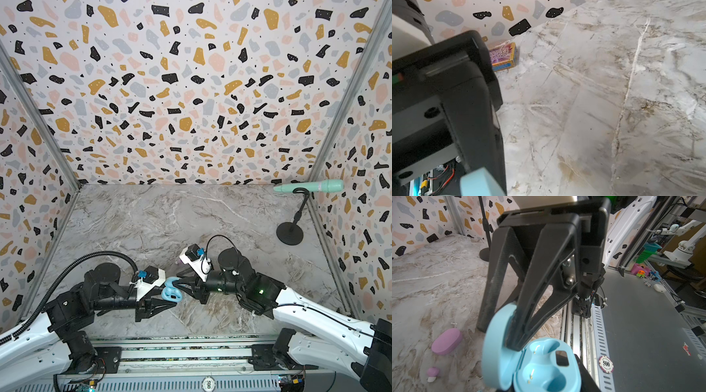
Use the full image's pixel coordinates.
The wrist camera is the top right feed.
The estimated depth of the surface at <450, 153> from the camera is 0.130 metres.
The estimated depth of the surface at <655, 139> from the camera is 0.365 metres.
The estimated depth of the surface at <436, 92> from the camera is 0.111 metres.
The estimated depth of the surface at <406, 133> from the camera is 0.114 metres.
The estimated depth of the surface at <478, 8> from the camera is 0.639 metres.
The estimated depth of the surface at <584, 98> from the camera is 0.447 metres.
